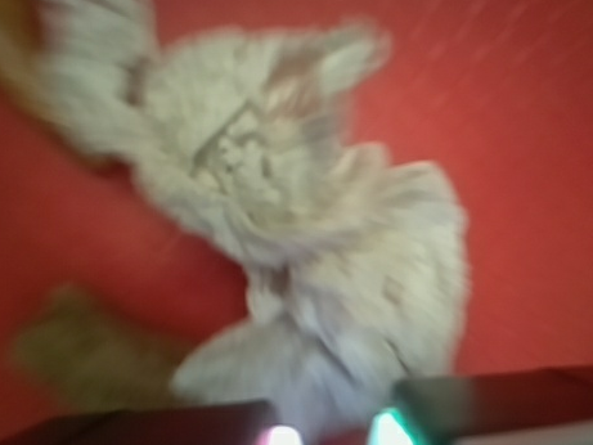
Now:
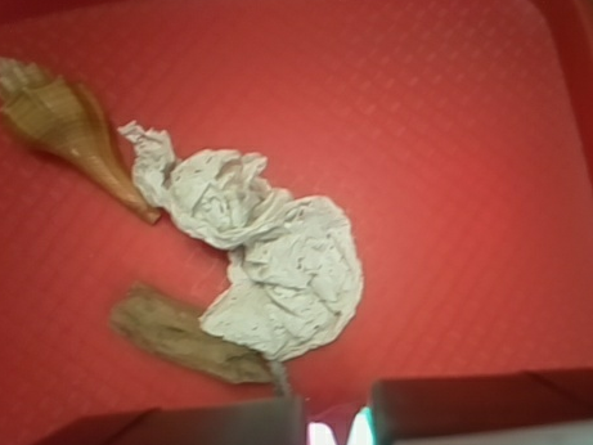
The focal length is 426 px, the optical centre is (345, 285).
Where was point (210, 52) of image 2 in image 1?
out of view
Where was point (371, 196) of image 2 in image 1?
[487, 176]
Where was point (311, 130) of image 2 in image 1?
[407, 46]
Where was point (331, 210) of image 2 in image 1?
[438, 195]
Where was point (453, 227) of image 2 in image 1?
out of view
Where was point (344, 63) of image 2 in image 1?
out of view
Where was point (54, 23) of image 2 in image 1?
out of view
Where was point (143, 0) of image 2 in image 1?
out of view
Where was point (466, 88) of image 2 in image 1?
out of view
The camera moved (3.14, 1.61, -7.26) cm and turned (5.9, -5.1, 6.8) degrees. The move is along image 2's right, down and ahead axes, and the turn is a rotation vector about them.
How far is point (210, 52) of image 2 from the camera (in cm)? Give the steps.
In image 1: out of view, so can't triangulate
Depth ≈ 16.9 cm
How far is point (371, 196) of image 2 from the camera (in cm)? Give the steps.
In image 1: (487, 176)
Lens distortion: small
With the camera's turn undone = (487, 176) rotated by (-5.9, 5.1, -6.8) degrees = (515, 201)
Shift in x = 515 - 371 = 144 px
Pixels from centre = 515 - 345 = 170 px
Depth = (focal length * move right - pixels from centre * move ahead) / shift = (426 * 3.14 - 170 * (-7.26)) / 144 = (1337.64 - (-1234.2)) / 144 = 2571.84 / 144 = 17.9 cm
